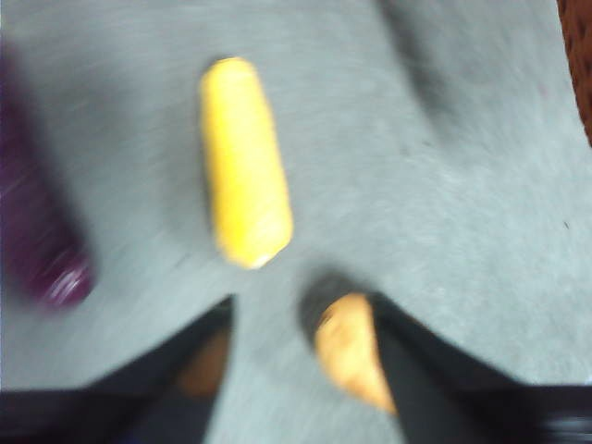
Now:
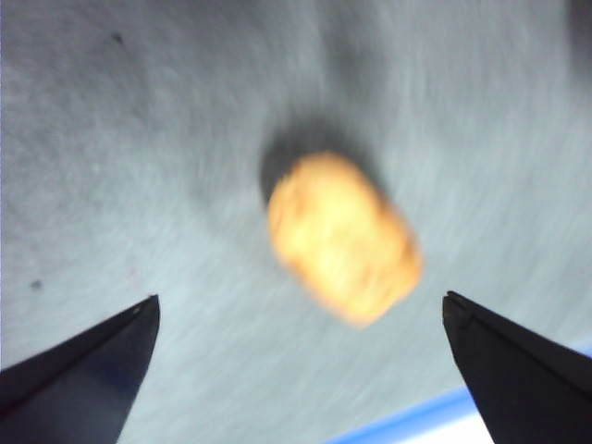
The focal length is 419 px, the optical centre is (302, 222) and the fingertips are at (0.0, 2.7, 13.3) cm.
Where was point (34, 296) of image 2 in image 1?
out of view
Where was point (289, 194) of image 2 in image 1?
[332, 332]
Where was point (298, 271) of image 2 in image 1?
[355, 387]
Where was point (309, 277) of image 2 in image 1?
[365, 390]
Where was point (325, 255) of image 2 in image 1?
[373, 369]
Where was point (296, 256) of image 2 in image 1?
[353, 376]
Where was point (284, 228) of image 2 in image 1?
[335, 356]
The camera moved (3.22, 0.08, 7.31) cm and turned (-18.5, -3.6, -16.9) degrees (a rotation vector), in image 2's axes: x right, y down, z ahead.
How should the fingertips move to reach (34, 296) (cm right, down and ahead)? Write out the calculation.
Same point in image 1: out of view, so can't triangulate
Depth by eye ≈ 20.7 cm
Right of the camera = (x − centre x) × depth / focal length = (34 − 302) × 20.7 / 419 = -13.2 cm
Down from the camera = (y − centre y) × depth / focal length = (296 − 222) × 20.7 / 419 = 3.7 cm
From the fingertips = (right, down, depth) − fingertips = (-13.2, 3.7, 20.7) − (0.0, 2.7, 13.3) = (-13.2, 1.0, 7.4) cm
Would the fingertips close on that exact spot? no
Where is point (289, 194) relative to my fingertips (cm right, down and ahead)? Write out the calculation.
Same point in image 1: (332, 332)
Lens distortion: small
Without the rotation = (332, 332) rotated by (18.5, 3.6, 16.9) degrees = (344, 204)
Shift in x = 344 − 289 = 55 px
Pixels from centre = 344 − 302 = 42 px
Depth = (focal length × move right − pixels from centre × move ahead) / shift = (419 × 3.22 − 42 × 7.31) / 55 = (1349.18 − 307.02) / 55 = 1042.16 / 55 = 18.9 cm
Right of the camera = (x − centre x) × depth / focal length = (289 − 302) × 18.9 / 419 = -0.6 cm
Down from the camera = (y − centre y) × depth / focal length = (194 − 222) × 18.9 / 419 = -1.3 cm
From the fingertips = (right, down, depth) − fingertips = (-0.6, -1.3, 18.9) − (0.0, 2.7, 13.3) = (-0.6, -4.0, 5.6) cm
Would the fingertips close on that exact spot? no
